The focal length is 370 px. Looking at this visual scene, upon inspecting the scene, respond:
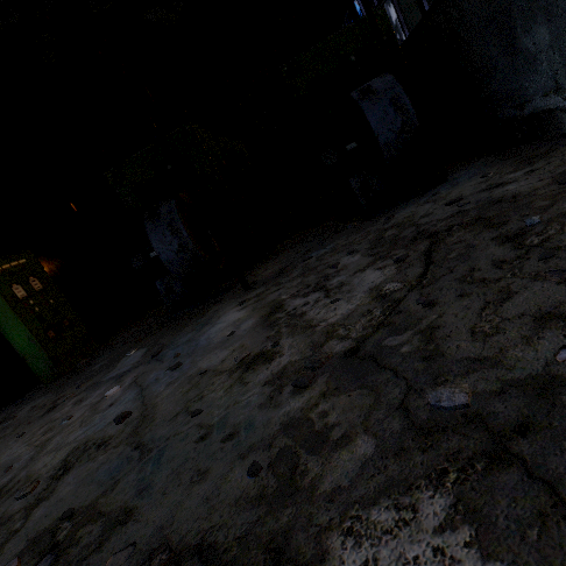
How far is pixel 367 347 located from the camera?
2512 mm

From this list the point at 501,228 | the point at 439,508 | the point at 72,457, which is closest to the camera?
the point at 439,508

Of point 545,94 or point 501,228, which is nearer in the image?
point 501,228

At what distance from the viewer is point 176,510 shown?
1.99 m

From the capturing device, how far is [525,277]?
7.55 feet

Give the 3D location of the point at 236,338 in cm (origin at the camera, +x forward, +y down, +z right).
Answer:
(409, 61, -50)

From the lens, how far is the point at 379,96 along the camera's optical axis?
5.62 meters

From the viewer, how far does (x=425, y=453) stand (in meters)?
1.51

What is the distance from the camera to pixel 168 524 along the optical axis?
193cm

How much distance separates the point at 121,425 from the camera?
3.48m

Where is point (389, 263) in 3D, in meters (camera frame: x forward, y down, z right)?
(3.79, -0.19, 1.10)

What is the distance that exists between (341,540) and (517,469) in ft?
2.22

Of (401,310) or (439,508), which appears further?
(401,310)

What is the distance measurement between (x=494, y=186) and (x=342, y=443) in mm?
3894

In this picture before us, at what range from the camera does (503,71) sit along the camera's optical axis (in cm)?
565

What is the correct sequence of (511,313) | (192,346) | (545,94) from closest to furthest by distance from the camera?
(511,313) → (192,346) → (545,94)

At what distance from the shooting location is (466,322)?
2.20m

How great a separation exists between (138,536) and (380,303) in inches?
87.7

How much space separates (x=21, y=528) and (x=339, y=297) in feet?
9.99

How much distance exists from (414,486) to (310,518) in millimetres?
447

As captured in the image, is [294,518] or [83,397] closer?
[294,518]

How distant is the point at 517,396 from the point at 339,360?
1178mm

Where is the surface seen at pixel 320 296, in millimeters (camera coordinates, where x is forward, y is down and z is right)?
(3948, 146, 407)
